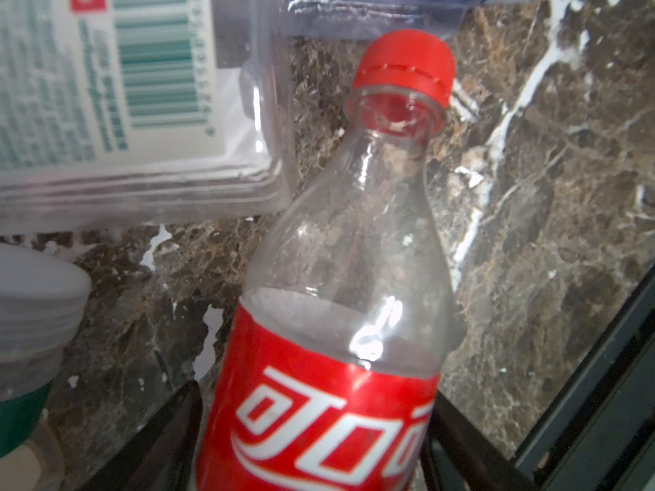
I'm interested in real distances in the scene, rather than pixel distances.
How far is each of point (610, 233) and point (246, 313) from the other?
171mm

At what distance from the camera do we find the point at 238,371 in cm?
6.6

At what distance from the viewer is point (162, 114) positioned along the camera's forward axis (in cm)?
4.4

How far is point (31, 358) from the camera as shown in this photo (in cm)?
7.2

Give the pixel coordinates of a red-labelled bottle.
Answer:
(340, 276)

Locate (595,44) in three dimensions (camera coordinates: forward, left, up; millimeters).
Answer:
(137, -124, 88)

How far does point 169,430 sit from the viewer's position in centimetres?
7.1

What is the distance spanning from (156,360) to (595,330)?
198mm

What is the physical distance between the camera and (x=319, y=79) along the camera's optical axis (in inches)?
4.60

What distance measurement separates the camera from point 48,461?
10.4 cm

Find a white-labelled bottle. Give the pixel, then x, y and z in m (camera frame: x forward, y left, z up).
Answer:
(68, 85), at (0.042, 0.043, 0.025)

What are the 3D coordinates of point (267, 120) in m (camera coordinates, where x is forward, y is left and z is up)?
(0.049, 0.011, 0.022)

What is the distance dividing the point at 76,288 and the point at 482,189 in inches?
6.35

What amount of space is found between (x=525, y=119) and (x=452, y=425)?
12.7 cm

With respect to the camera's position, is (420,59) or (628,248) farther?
(628,248)

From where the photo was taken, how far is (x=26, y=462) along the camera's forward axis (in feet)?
0.338

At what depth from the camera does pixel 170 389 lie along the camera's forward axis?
112mm

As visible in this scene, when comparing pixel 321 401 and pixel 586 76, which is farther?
pixel 586 76

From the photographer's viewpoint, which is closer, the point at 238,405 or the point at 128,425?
the point at 238,405
